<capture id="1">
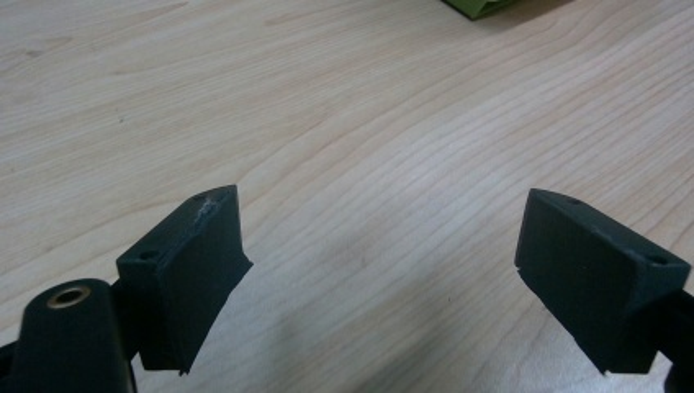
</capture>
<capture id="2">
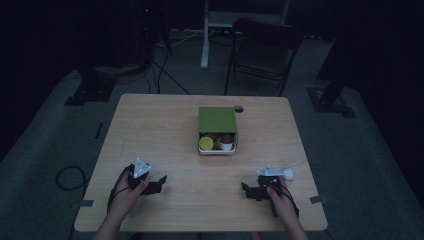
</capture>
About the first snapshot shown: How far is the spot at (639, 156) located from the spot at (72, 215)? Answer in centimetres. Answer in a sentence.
Between the spot at (639, 156) and the spot at (72, 215), the distance is 24.4 centimeters.
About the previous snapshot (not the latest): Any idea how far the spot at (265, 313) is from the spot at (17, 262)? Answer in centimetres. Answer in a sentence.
The straight-line distance between the spot at (265, 313) and the spot at (17, 262) is 10.0 centimeters.
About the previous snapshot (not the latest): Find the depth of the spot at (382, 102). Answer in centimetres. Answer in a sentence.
The spot at (382, 102) appears at a camera distance of 17.7 centimeters.
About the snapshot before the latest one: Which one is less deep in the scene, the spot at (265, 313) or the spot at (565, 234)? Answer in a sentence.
Measured from the camera, the closer of the spot at (265, 313) and the spot at (565, 234) is the spot at (565, 234).
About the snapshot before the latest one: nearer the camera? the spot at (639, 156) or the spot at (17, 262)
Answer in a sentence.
The nearer to the camera, of the spot at (639, 156) and the spot at (17, 262), is the spot at (17, 262).
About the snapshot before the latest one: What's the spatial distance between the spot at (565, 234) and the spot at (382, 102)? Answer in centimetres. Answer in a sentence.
The spot at (565, 234) and the spot at (382, 102) are 11.6 centimeters apart.
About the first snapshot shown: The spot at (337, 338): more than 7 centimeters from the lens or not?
Yes
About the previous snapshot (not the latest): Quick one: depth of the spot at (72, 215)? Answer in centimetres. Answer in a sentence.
The depth of the spot at (72, 215) is 14.6 centimeters.
